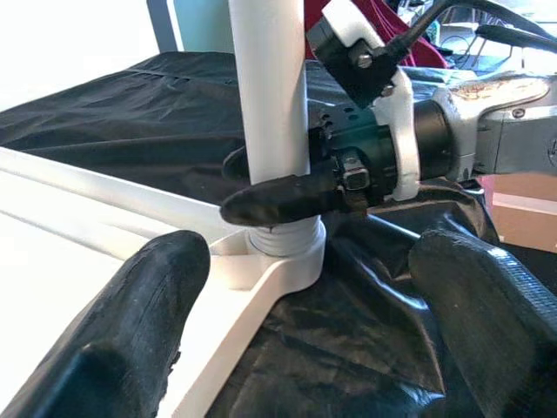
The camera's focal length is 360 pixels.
Input: The point at column 291, row 267 — depth in millimeters? Roughly is fine.
Output: 233 millimetres
Input: distance the point at column 231, row 208 and the point at column 287, row 373
(in millimeters) Roughly is fine.
Output: 102 millimetres
Input: distance from camera to the point at column 406, row 196 in millimeters? Roughly is fine.
Output: 204 millimetres
Input: Depth to the point at column 365, row 387, please. (in millimeters) Roughly is fine.
Output: 195 millimetres
